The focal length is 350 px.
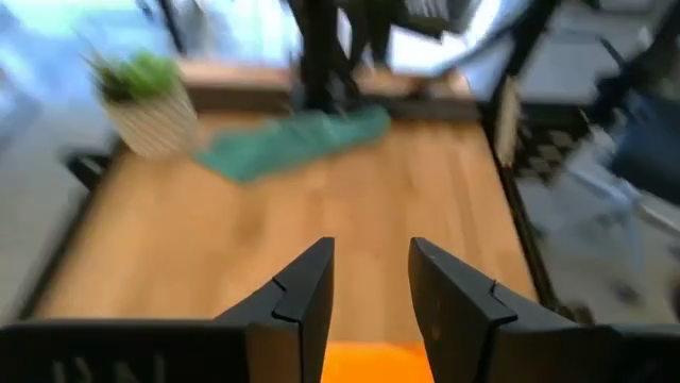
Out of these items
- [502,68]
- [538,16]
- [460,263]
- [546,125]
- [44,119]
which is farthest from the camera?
[44,119]

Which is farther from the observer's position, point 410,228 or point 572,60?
point 572,60

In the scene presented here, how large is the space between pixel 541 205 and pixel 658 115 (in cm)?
54.3

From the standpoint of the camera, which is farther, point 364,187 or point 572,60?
point 572,60

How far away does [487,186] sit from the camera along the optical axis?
63.6 centimetres

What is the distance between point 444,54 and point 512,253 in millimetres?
557

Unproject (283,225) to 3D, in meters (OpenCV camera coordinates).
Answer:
(-0.099, 0.049, 0.570)

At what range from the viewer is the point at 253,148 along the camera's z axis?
0.647 m

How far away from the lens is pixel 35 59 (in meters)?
2.125

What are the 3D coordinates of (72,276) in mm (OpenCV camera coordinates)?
(-399, 119, 502)

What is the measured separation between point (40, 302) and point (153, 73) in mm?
370

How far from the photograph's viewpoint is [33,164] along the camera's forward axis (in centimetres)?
166.3

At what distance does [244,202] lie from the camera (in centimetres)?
59.2

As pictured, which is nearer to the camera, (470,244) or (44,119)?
(470,244)

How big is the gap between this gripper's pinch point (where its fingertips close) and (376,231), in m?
0.465

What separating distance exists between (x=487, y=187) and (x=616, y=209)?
1.206 metres

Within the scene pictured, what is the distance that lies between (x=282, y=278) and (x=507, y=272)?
547 mm

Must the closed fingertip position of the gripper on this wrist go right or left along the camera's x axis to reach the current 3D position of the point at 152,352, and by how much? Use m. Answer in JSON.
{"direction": "left", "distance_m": 0.030}

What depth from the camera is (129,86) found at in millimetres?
538

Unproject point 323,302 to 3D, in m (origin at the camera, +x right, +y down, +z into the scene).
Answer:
(-0.005, 0.025, 0.079)

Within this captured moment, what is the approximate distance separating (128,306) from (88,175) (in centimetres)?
27.7

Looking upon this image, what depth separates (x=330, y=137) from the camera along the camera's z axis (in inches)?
25.84

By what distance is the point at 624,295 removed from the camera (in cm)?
136.2

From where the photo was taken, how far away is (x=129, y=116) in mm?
548

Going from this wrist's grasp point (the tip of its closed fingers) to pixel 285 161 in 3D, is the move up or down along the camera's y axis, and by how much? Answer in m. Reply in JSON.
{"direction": "up", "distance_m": 0.082}

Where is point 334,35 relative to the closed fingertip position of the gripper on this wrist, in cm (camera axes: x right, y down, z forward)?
(-1.8, -16.2, 19.8)

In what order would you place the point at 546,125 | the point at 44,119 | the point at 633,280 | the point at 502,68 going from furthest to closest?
1. the point at 44,119
2. the point at 633,280
3. the point at 546,125
4. the point at 502,68
